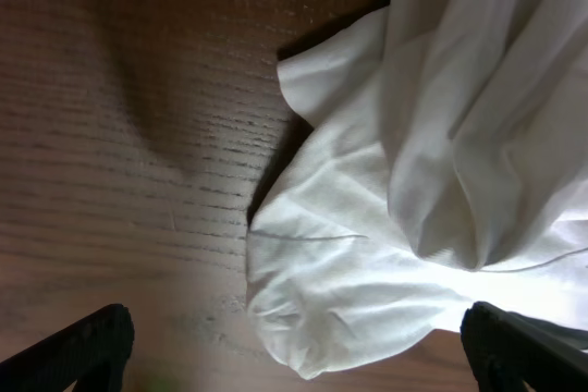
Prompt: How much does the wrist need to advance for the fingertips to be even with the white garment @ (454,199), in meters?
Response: approximately 0.011m

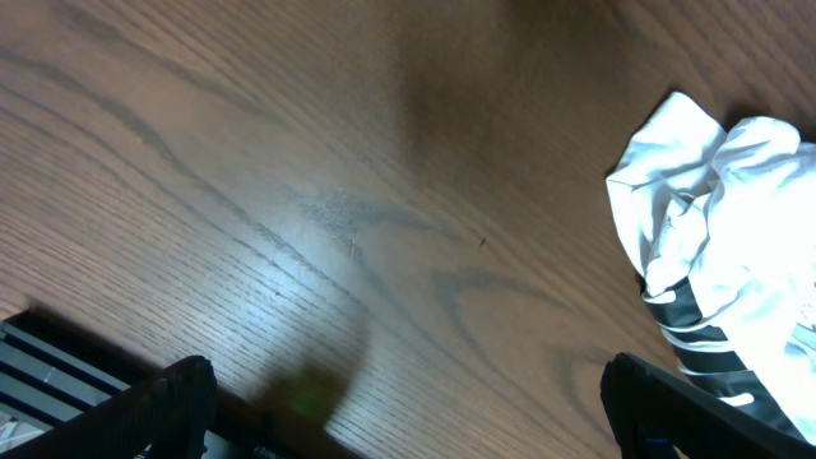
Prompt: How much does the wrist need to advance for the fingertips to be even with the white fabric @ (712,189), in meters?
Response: approximately 0.212m

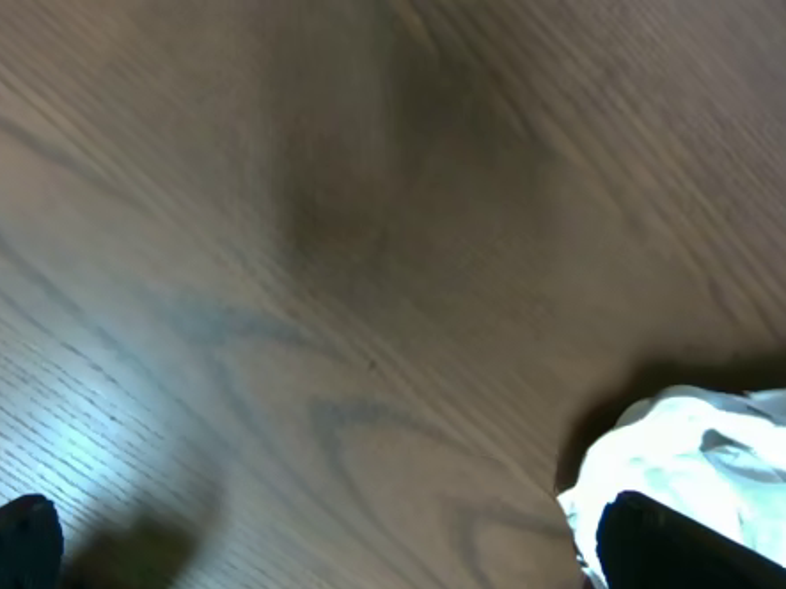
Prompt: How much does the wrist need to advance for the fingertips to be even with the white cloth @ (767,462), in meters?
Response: approximately 0.205m

